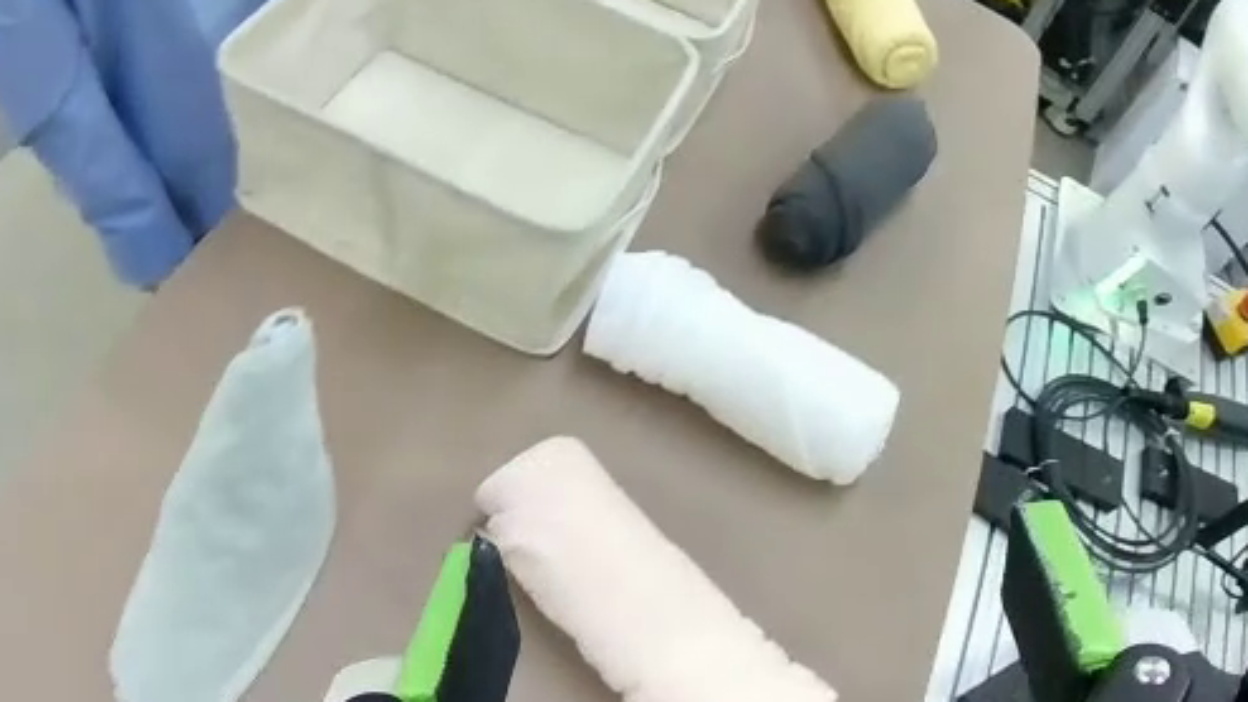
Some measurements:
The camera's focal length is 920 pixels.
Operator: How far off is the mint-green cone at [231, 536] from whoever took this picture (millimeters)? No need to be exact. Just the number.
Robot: 394
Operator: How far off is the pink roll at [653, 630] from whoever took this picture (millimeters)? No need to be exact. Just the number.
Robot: 468
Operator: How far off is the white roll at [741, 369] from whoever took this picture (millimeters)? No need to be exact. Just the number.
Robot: 581
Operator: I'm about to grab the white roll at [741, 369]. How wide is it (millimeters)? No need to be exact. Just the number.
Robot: 77
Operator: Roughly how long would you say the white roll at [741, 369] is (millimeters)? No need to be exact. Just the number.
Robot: 210
